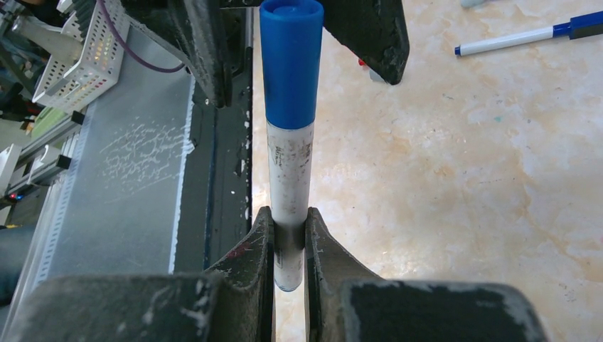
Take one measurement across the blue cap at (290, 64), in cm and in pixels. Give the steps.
Actual span ≈ 1.4 cm
Edges: (263, 64), (318, 64)
Span in the image = 318 - 263 = 55 px
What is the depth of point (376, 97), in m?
0.321
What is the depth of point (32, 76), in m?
3.037
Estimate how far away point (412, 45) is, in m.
0.319
